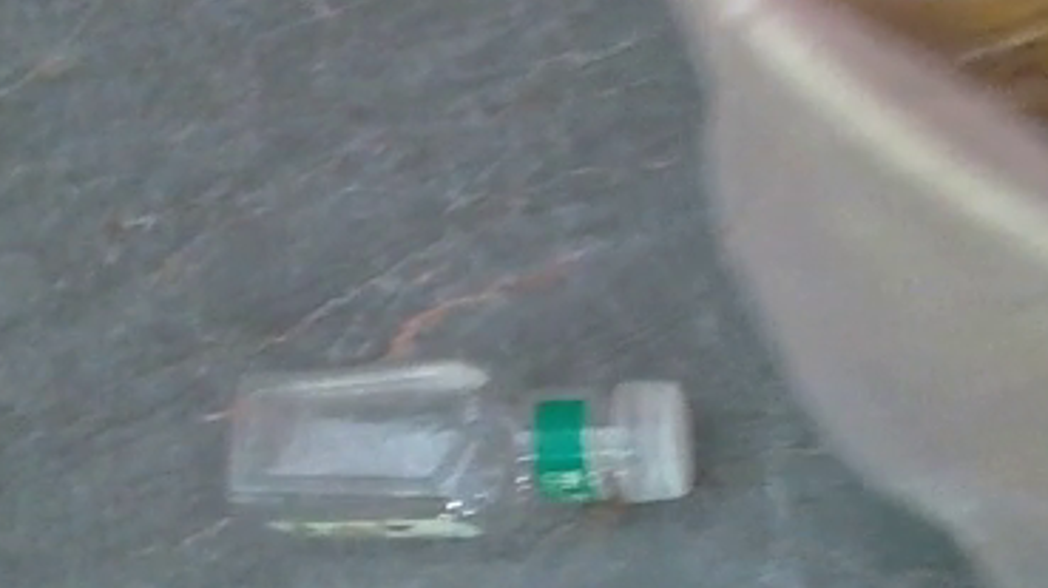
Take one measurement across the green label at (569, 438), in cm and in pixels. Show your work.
Physical span ≈ 3.4 cm
Edge pixels: (569, 399), (569, 501)
Apparent span = 501 - 399 = 102 px
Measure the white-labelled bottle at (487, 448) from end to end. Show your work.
Physical span ≈ 16.5 cm
Edge pixels: (231, 448), (691, 448)
Apparent span = 691 - 231 = 460 px
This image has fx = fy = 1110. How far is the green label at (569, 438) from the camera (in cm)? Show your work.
Depth = focal length · physical span / apparent span = 1110 · 3.4 / 102 = 37.0 cm
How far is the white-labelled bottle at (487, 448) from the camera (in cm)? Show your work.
Depth = focal length · physical span / apparent span = 1110 · 16.5 / 460 = 39.8 cm
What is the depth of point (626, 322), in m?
0.429
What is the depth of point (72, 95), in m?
0.616
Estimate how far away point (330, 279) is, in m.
0.494
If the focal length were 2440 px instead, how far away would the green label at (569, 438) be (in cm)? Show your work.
Depth = focal length · physical span / apparent span = 2440 · 3.4 / 102 = 81.3 cm
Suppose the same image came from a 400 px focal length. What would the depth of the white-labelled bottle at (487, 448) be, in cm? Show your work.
Depth = focal length · physical span / apparent span = 400 · 16.5 / 460 = 14.3 cm
